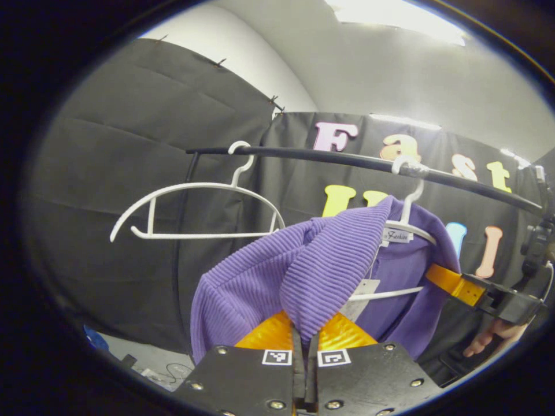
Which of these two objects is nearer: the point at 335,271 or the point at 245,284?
the point at 335,271

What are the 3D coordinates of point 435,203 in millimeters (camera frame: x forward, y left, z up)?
(742, -862, 37)

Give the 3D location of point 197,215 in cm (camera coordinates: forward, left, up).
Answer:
(92.9, 43.2, -4.2)

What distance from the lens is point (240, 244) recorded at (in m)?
1.102

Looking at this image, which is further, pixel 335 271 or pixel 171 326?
pixel 171 326

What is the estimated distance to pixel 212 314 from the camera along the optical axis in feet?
0.406

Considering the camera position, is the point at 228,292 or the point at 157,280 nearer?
the point at 228,292

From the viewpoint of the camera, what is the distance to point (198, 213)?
3.062 ft

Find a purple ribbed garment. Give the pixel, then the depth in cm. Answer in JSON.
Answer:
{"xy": [304, 271], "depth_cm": 11.2}

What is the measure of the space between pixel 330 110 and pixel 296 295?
292.0 cm

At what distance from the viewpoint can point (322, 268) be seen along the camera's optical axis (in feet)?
0.360

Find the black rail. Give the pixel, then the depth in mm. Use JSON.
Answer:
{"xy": [333, 158], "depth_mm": 250}

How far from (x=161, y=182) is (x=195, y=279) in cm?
62.9

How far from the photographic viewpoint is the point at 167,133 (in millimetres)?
714

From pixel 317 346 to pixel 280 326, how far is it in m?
0.030

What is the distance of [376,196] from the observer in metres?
0.888

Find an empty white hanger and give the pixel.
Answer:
(196, 202)

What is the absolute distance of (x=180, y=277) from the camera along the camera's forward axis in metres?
0.861

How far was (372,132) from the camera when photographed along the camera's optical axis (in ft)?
3.135

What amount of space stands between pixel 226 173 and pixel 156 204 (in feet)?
1.470
